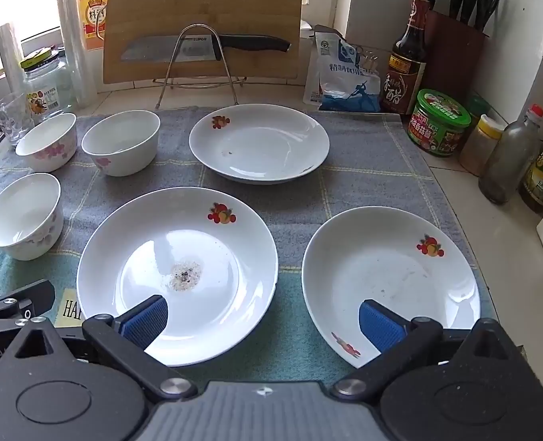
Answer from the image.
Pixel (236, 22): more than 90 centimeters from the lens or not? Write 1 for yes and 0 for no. 0
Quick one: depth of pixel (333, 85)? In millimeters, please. 477 millimeters
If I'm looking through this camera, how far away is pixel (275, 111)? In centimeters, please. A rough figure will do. 43 centimeters
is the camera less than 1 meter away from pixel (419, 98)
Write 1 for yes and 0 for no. 1
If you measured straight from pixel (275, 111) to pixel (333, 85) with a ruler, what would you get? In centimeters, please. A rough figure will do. 14 centimeters
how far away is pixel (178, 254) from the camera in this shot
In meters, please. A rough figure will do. 0.27 meters
